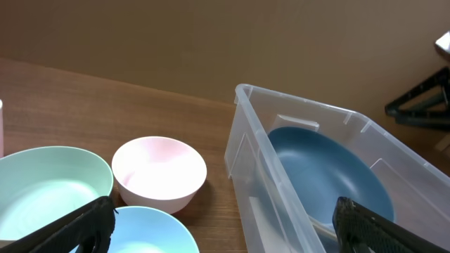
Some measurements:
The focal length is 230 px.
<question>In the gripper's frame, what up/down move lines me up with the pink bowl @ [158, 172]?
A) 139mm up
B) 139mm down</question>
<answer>B)</answer>
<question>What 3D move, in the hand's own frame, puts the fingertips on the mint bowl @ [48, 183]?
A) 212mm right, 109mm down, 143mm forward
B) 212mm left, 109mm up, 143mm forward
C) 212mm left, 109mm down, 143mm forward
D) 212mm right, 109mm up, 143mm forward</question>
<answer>C)</answer>
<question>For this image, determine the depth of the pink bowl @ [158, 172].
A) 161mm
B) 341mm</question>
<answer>B)</answer>
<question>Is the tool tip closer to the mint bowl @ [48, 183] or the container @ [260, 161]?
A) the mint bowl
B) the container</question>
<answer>B)</answer>
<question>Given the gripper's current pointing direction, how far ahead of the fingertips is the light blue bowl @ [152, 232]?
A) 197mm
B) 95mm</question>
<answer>B)</answer>
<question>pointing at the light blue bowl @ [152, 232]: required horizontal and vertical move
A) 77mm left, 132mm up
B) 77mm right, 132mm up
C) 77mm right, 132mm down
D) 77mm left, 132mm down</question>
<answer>D)</answer>
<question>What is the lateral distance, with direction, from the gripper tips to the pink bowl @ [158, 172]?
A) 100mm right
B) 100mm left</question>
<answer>B)</answer>
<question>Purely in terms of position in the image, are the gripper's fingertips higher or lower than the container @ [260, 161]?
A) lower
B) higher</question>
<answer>A)</answer>
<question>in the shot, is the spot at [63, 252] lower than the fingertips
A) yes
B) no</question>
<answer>A)</answer>
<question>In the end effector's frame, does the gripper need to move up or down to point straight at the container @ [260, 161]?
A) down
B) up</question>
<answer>A)</answer>
